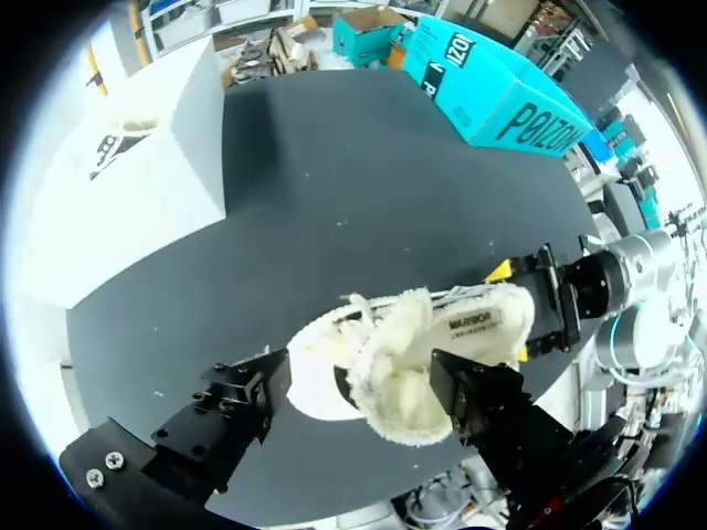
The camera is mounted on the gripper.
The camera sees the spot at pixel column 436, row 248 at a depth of 10 in.
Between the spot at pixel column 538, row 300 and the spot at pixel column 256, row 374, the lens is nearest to the spot at pixel column 256, row 374.
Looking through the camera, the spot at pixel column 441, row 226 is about 11 in away.
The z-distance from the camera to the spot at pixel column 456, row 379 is 3 in.
